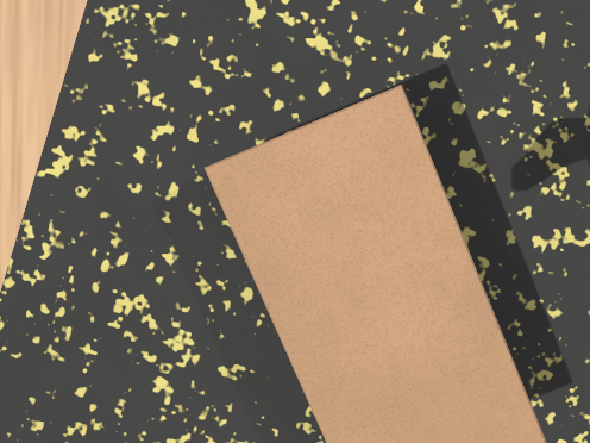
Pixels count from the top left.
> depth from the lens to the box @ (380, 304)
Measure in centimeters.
34.0cm.
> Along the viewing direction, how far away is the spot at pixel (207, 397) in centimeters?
42.8cm.
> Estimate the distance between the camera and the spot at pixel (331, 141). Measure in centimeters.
33.3cm.
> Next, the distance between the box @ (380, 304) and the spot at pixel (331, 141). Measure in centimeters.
7.4cm.
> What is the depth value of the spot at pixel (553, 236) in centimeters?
40.0cm.
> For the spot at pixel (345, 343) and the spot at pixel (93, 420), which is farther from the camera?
The spot at pixel (93, 420).
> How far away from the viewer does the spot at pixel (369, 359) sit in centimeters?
34.4cm.
